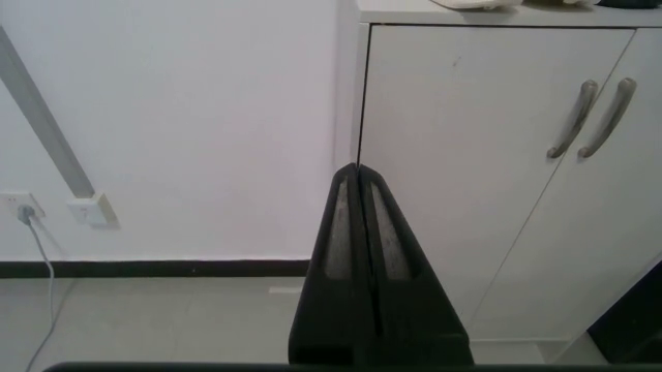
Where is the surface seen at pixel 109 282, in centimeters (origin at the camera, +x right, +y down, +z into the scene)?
(-64.1, 27.3, 96.8)

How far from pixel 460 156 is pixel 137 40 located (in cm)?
59.1

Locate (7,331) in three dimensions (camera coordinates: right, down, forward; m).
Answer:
(-0.847, 0.376, 0.873)

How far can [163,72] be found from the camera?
63.6cm

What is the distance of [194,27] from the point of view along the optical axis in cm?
59.2

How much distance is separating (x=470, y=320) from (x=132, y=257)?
897mm

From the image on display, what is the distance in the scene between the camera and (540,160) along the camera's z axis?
0.43 meters

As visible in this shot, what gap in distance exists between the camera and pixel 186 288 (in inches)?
37.95

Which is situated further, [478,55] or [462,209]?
[462,209]

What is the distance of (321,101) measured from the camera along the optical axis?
680mm

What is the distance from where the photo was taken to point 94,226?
0.86 meters

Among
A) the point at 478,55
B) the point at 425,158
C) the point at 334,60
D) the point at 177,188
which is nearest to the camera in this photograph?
the point at 478,55

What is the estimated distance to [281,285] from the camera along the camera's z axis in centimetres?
97.8

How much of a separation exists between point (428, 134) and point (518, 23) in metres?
0.14

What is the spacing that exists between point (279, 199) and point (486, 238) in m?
0.49

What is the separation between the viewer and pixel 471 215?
49.1 cm

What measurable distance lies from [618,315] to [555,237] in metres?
0.53

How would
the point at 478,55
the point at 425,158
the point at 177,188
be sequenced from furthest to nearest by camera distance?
the point at 177,188 → the point at 425,158 → the point at 478,55

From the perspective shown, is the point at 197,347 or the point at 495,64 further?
the point at 197,347

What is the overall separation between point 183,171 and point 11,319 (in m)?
0.67

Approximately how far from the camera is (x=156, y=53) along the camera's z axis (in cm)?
61.4

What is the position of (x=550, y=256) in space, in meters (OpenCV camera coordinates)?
(0.383, 0.115, 0.562)

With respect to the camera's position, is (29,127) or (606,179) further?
(29,127)
